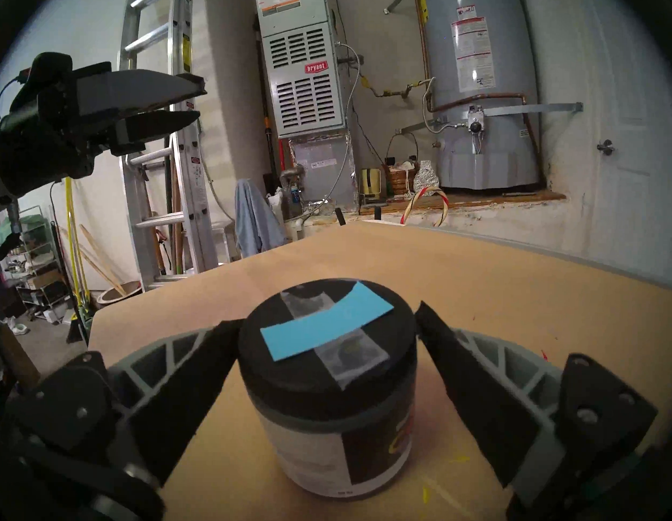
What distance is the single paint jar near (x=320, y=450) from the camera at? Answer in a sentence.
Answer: The single paint jar near (x=320, y=450) lies at roughly 8.6 cm from the camera.
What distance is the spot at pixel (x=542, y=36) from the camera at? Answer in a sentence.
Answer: The spot at pixel (x=542, y=36) lies at roughly 103.1 cm from the camera.
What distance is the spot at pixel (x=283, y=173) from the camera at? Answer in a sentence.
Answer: The spot at pixel (x=283, y=173) lies at roughly 149.2 cm from the camera.
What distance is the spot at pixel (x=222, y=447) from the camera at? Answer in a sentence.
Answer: The spot at pixel (x=222, y=447) lies at roughly 13.5 cm from the camera.
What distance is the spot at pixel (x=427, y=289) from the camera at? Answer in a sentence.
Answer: The spot at pixel (x=427, y=289) lies at roughly 26.4 cm from the camera.
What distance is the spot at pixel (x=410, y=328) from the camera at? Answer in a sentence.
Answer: The spot at pixel (x=410, y=328) lies at roughly 9.8 cm from the camera.
